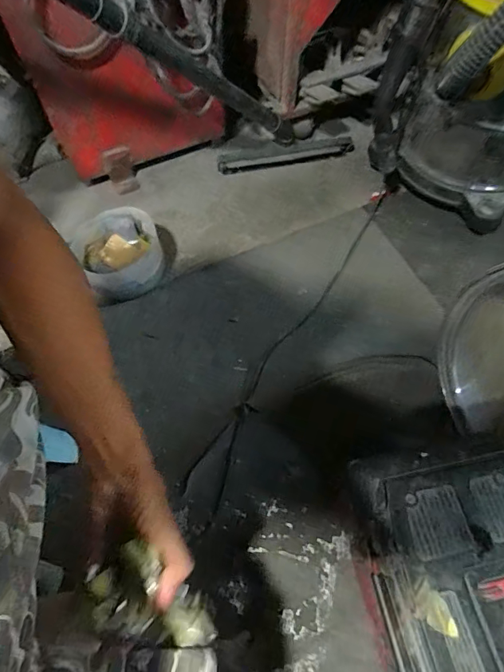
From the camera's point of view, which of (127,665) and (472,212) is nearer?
(127,665)

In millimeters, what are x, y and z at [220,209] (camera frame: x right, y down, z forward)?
(-67, -273, 901)

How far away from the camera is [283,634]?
1.759 feet

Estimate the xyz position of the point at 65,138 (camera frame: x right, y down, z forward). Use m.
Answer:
(-0.377, -0.397, 0.843)

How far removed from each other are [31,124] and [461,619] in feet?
3.711

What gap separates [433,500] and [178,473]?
1.208ft

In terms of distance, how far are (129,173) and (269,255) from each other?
1.187ft

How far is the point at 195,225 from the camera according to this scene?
870 mm

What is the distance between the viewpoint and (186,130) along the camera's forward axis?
86.6 centimetres

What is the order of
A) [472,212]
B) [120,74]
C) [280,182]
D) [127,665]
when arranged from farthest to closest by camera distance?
[280,182] > [472,212] > [120,74] > [127,665]

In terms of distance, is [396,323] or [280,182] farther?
[280,182]

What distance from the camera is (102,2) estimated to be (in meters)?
0.482

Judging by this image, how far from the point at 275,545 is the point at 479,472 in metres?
0.297

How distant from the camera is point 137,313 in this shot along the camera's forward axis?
29.68 inches

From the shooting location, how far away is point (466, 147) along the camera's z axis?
734mm

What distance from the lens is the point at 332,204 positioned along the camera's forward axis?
891 mm

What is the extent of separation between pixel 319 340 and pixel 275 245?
0.791 ft

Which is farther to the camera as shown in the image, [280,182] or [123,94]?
[280,182]

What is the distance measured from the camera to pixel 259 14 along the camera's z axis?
2.790 ft

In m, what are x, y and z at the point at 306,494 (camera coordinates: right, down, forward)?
(0.080, 0.232, 0.612)

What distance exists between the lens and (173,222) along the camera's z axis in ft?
2.839

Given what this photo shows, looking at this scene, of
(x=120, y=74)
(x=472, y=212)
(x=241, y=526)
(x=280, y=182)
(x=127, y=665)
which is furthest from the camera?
(x=280, y=182)

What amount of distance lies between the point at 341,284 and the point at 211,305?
248mm
